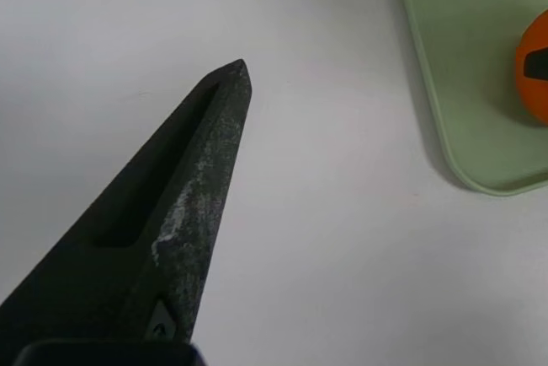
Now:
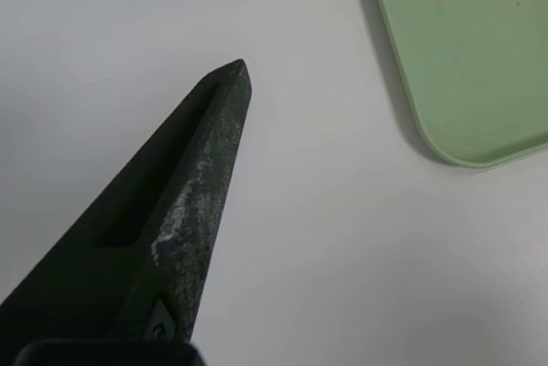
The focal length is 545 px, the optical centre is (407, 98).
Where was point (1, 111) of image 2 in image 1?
[42, 116]
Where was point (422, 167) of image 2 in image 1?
[445, 191]
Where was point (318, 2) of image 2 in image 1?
[352, 25]
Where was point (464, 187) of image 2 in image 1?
[485, 214]
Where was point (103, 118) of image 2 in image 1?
[139, 128]
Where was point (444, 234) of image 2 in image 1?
[464, 259]
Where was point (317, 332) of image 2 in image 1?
[335, 350]
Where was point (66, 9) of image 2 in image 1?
[110, 20]
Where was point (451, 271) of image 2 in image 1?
[469, 296]
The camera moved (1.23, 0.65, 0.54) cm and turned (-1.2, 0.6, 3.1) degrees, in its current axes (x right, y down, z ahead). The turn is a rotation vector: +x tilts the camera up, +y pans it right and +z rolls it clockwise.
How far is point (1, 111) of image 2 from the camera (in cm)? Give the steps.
In image 1: (42, 116)
Lens distortion: too large to triangulate
Depth by eye ≈ 24.3 cm
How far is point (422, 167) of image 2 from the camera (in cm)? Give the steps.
In image 1: (445, 191)
Lens distortion: small
With the camera's turn undone = (445, 191) rotated by (1.2, -0.6, -3.1) degrees = (444, 177)
Shift in x = 444 − 422 = 22 px
Pixels from centre = 444 − 407 = 37 px
Depth = (focal length × move right − pixels from centre × move ahead) / shift = (545 × 1.23 − 37 × 0.54) / 22 = (670.35 − 19.98) / 22 = 650.37 / 22 = 29.6 cm
